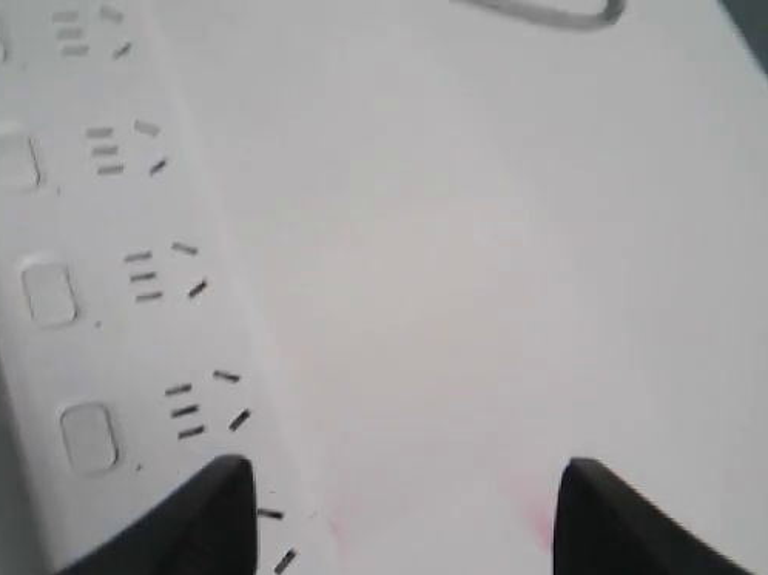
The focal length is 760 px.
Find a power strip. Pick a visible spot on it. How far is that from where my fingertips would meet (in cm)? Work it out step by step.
Where the fingertips would meet: pixel (408, 553), depth ≈ 12.0 cm
Power strip: pixel (119, 309), depth ≈ 22.3 cm
Forward = object depth - fingertip depth = 22.3 - 12.0 = 10.3 cm
Right of the fingertips ≈ -8.3 cm
Down from the fingertips ≈ -4.3 cm
Straight-line distance = √(forward² + right² + down²) = √(10.3² + (-8.3)² + (-4.3)²) = 13.9 cm
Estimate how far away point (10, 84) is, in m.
0.235
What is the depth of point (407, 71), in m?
0.349
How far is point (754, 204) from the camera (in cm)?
42.2
